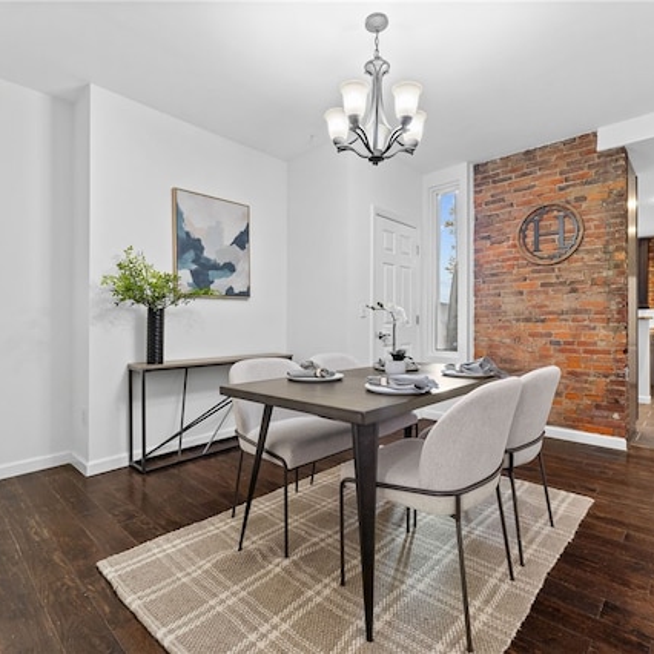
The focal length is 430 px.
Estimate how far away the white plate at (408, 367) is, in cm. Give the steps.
Opposite edges: (372, 367), (419, 367)
Actual span: about 26.8 cm
Span in pixels = 419 - 372 = 47 px
Depth = focal length * actual span / span in pixels = 430 * 26.8 / 47 = 245.2 cm
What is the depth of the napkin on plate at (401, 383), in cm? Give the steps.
Opposite edges: (364, 384), (437, 384)
Actual span: about 30.9 cm
Span in pixels = 437 - 364 = 73 px
Depth = focal length * actual span / span in pixels = 430 * 30.9 / 73 = 182.0 cm
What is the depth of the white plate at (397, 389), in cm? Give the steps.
Opposite edges: (365, 388), (429, 391)
Actual span: about 25.7 cm
Span in pixels = sqrt((429 - 365)^2 + (391 - 388)^2) = 64 px
Depth = focal length * actual span / span in pixels = 430 * 25.7 / 64 = 172.7 cm
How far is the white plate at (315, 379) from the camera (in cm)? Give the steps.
Opposite edges: (286, 379), (343, 378)
Actual span: about 26.9 cm
Span in pixels = sqrt((343 - 286)^2 + (379 - 378)^2) = 57 px
Depth = focal length * actual span / span in pixels = 430 * 26.9 / 57 = 202.9 cm
